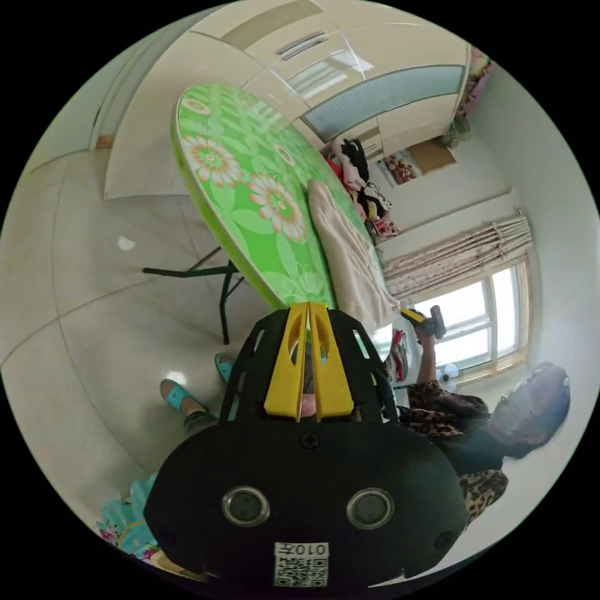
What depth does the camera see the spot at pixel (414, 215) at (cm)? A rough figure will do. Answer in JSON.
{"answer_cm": 195}

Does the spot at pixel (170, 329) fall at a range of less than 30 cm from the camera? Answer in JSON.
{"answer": false}

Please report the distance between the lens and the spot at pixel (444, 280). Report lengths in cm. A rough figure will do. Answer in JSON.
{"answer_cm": 189}

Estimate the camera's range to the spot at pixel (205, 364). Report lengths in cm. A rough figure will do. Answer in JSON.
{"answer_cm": 82}

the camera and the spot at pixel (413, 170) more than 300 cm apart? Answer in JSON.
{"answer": false}

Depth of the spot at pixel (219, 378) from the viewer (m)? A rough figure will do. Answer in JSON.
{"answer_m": 0.85}

